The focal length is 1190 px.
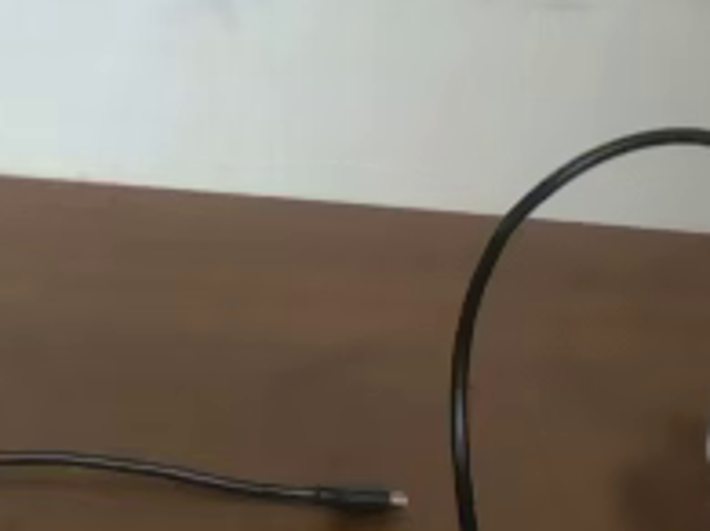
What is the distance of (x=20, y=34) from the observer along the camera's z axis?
59.8 cm

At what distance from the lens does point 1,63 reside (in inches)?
23.85

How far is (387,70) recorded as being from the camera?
1.952 feet

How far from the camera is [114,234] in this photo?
57.7cm

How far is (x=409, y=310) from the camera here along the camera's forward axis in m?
0.527

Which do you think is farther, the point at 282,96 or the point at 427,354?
the point at 282,96

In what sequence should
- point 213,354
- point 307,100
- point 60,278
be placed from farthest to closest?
point 307,100 > point 60,278 > point 213,354

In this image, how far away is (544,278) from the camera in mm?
563

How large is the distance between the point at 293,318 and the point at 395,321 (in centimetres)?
4.4

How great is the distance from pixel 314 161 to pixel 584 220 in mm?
145

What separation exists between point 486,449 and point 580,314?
123mm

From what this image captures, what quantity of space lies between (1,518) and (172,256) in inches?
7.87

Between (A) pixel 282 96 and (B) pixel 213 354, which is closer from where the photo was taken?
(B) pixel 213 354

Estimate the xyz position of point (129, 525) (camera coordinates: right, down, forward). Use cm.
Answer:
(-7.3, 8.5, 38.2)

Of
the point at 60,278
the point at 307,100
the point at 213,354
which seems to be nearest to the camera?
the point at 213,354

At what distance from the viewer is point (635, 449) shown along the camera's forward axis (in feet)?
1.440

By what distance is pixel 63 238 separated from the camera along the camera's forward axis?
0.569m

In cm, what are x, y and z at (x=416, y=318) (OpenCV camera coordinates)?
(2.8, 2.4, 52.0)

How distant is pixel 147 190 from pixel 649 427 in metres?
0.298

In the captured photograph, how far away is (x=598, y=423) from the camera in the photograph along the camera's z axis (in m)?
0.453

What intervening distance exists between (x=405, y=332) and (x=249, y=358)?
0.071 metres

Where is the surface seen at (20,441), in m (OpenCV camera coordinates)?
(-0.119, 0.063, 0.421)
